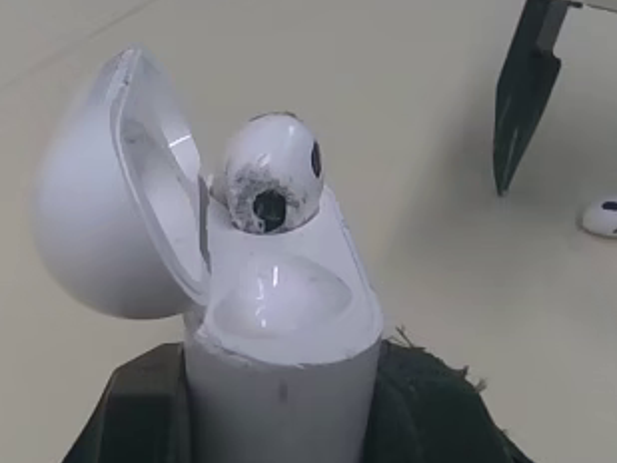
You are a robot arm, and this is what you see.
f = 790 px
Judging by eye, the earbud case at pixel (278, 418) is 75 mm from the camera.
In this image, the depth of the lid at pixel (108, 188) is roughly 72 mm.
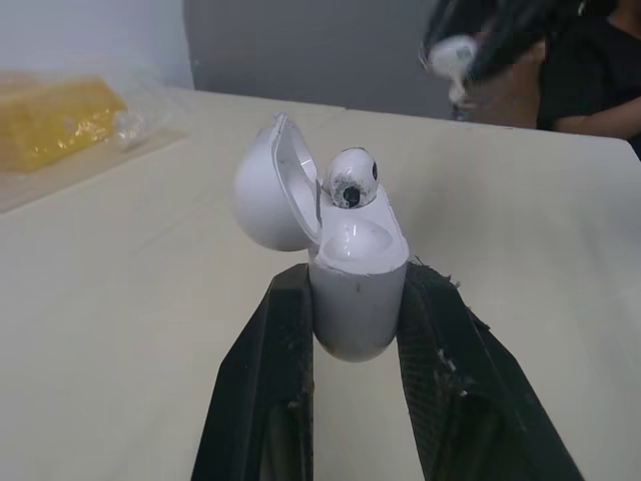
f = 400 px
Judging by eye, the white earbud case at pixel (346, 272) is 73 mm from the camera.
In this image, the depth of the surface at (286, 213) is roughly 73 mm.
